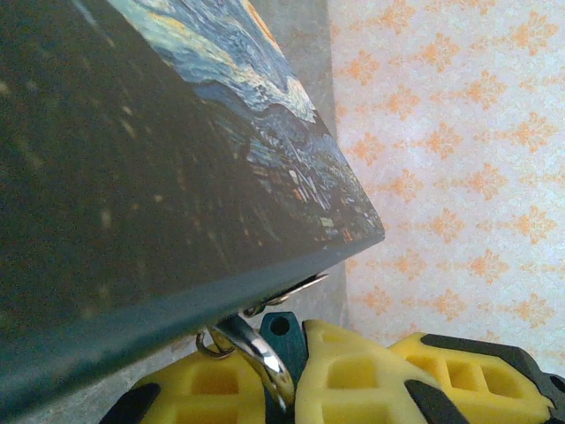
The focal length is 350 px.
Which direction, right or left, would a robot push the dark-blue box located at (132, 177) to get it to the padlock located at (282, 340)?

right

Considering only the vertical axis of the image, is the dark-blue box located at (132, 177) down or up from the padlock located at (282, 340)?

up

To get to the padlock located at (282, 340), which way along the depth axis does the dark-blue box located at (132, 177) move, closer to the camera or farther from it?

farther

